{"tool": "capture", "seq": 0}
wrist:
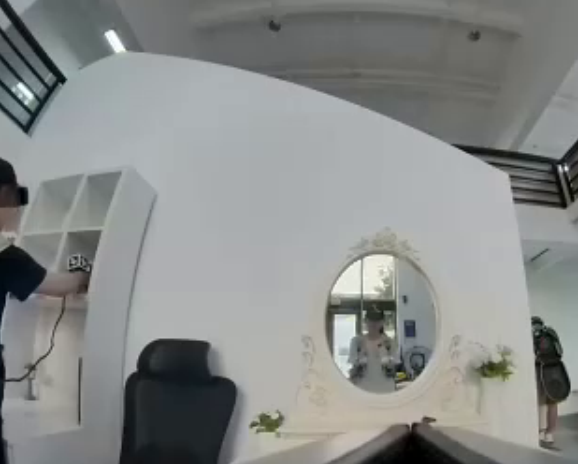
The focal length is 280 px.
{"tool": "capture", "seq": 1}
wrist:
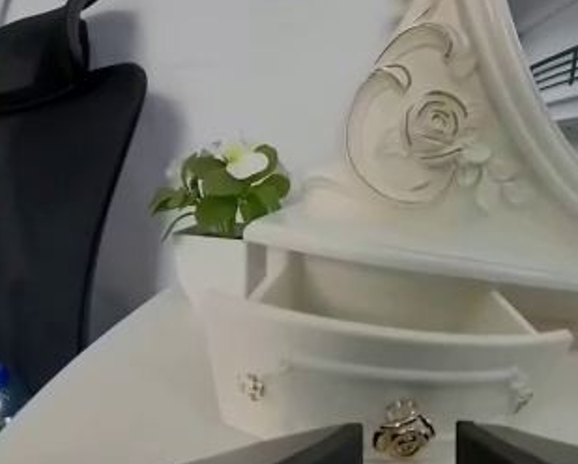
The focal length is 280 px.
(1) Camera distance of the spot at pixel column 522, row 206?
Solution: approximately 23 cm
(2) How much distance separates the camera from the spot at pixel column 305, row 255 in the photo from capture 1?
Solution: approximately 18 cm
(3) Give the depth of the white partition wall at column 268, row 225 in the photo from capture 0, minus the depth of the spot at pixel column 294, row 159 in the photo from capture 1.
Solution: 100 cm
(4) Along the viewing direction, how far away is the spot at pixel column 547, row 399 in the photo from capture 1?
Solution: approximately 12 cm
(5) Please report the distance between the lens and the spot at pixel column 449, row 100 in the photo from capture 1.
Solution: approximately 23 cm
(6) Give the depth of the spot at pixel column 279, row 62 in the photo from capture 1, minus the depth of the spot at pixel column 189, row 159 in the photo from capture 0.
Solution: -136 cm
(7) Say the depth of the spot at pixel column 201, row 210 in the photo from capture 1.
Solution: approximately 21 cm
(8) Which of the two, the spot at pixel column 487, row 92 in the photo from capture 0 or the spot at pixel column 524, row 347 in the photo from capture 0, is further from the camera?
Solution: the spot at pixel column 487, row 92 in the photo from capture 0
